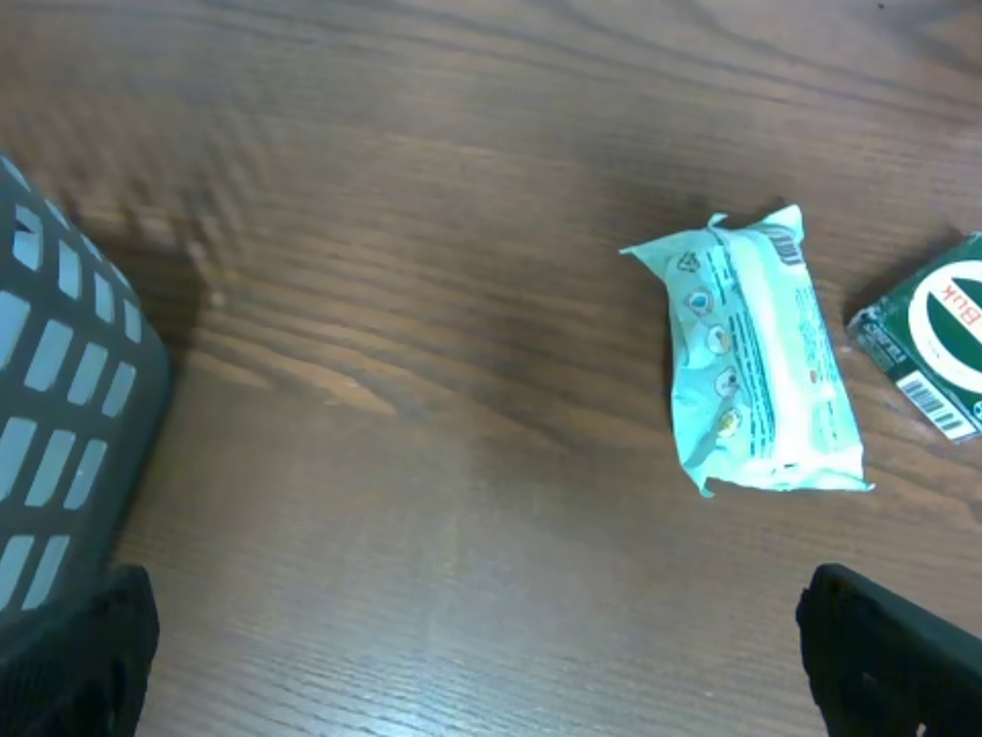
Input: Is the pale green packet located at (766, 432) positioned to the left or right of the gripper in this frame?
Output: Right.
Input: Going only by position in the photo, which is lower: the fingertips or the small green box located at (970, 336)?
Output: The fingertips.
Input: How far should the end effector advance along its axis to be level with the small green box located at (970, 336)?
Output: About 16.9 cm.
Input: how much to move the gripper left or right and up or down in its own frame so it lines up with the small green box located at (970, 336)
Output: Right 19.6 cm and down 3.0 cm.
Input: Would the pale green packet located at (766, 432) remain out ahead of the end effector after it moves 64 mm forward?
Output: Yep.
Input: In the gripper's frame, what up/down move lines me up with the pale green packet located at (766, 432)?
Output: Down 5.8 cm.
